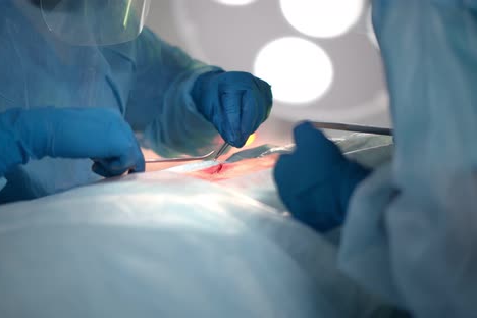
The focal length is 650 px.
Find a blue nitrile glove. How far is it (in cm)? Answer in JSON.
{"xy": [59, 138], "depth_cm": 83.5}
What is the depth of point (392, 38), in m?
0.601
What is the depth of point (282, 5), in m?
1.193
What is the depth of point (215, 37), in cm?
126.8
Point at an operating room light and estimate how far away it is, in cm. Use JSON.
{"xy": [295, 69], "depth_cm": 121.8}
